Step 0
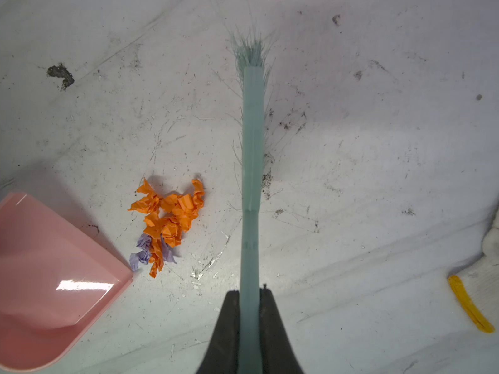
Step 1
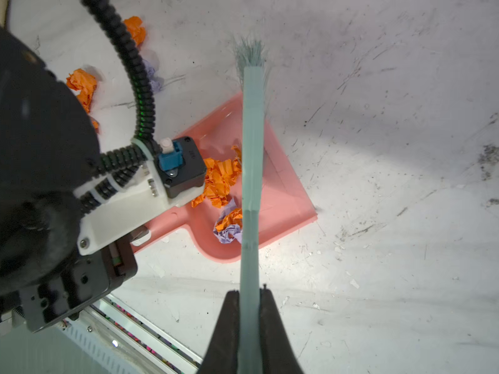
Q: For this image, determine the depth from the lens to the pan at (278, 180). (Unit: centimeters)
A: 22.7 cm.
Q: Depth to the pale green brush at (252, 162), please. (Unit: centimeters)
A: 9.7 cm.
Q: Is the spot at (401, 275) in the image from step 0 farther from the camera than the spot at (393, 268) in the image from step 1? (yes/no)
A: Yes.
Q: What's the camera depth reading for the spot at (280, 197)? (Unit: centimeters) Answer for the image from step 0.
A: 23.3 cm.
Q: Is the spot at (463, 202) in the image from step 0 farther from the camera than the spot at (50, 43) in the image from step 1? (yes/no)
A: No.
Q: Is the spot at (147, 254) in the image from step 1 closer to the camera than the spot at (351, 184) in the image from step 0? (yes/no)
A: No.
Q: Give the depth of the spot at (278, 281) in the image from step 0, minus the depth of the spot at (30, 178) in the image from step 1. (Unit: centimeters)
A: 18.4 cm.
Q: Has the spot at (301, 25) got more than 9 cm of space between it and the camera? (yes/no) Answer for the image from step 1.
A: Yes.
